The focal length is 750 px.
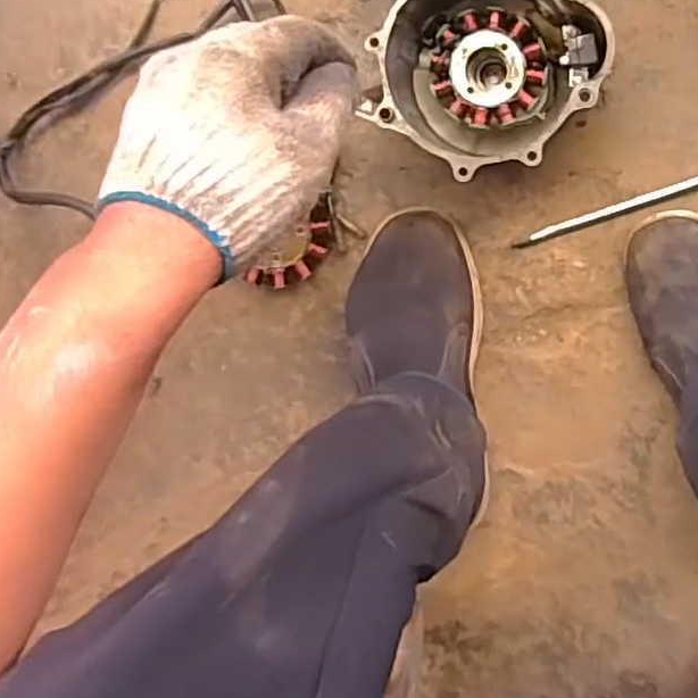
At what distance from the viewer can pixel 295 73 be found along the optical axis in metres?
0.327

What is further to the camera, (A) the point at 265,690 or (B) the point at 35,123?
(B) the point at 35,123

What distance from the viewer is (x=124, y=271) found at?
0.969 feet

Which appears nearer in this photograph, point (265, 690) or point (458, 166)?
point (265, 690)

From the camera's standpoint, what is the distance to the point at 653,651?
651mm

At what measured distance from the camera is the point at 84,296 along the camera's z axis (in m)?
0.293

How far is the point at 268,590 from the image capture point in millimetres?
352

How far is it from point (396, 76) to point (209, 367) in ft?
1.003

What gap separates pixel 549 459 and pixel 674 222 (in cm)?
22.4

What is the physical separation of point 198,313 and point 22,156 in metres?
0.192

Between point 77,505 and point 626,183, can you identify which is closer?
point 77,505

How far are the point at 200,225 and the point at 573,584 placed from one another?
492 millimetres

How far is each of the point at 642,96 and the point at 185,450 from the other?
0.486m

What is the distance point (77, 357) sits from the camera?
291mm

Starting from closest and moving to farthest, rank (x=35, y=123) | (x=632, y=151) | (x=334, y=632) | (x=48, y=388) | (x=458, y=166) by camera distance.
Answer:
(x=48, y=388) → (x=334, y=632) → (x=458, y=166) → (x=632, y=151) → (x=35, y=123)

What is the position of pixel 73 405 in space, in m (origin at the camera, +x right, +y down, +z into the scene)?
(-0.091, 0.015, 0.294)

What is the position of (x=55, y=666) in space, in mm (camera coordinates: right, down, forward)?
(-85, 92, 281)

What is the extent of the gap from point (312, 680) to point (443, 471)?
8.10 inches

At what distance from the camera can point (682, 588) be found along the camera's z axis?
0.625 meters

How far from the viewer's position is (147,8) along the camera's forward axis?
0.613m

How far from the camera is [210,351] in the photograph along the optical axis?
2.216ft

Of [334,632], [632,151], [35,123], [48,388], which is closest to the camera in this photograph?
[48,388]

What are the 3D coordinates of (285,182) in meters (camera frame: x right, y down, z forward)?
(-0.024, -0.070, 0.310)
